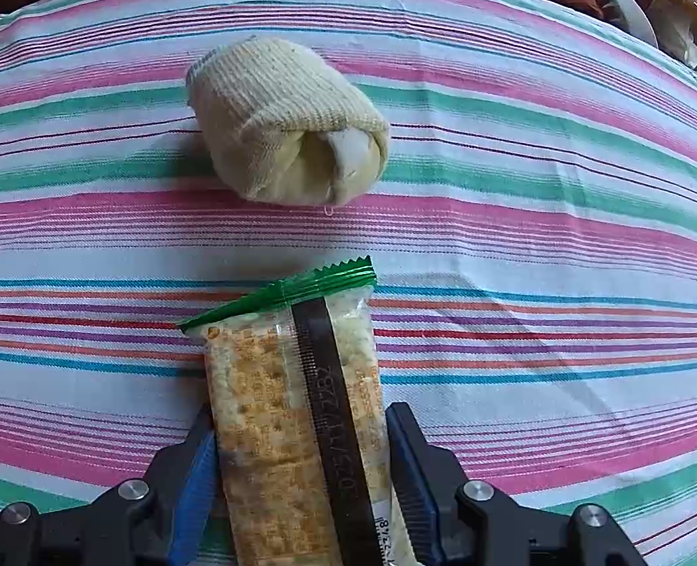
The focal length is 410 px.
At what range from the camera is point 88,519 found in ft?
0.18

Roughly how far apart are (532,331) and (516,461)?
4.8 cm

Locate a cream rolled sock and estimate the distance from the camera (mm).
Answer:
(286, 134), 115 mm

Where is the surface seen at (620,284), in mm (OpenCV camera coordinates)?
(123, -1, 154)

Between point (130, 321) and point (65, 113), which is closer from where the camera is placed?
point (130, 321)

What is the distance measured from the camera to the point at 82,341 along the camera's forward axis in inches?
4.66

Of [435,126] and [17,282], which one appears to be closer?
[17,282]

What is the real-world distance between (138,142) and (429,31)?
0.566 feet

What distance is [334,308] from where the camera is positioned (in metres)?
0.11

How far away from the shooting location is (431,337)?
13.6 cm

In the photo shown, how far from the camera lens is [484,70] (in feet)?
0.64

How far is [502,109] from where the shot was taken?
0.18 m

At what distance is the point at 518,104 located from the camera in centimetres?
18.8

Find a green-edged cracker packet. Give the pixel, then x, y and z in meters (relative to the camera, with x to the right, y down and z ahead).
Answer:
(300, 438), at (-0.012, 0.039, 0.097)

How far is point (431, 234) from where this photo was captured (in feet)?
0.49

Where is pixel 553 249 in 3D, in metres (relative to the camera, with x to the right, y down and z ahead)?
(0.086, -0.015, 0.156)

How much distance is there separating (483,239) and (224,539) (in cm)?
13.9

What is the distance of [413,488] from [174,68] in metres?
0.21

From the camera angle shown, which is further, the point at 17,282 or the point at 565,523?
the point at 17,282
